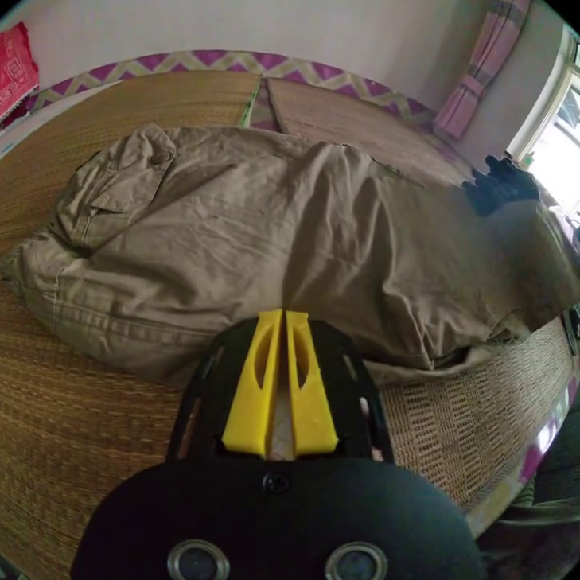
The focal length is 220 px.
Prompt: Range to the spot at [97, 209]?
Response: roughly 6.3 inches

Prompt: Depth reading at the spot at [131, 430]?
Response: roughly 4.3 inches

Prompt: Who's closer to the camera, the spot at [336, 117] or the spot at [464, 251]?
Response: the spot at [464, 251]

Prompt: Does the spot at [114, 467] or the spot at [170, 192] sit farther from the camera?
Response: the spot at [170, 192]

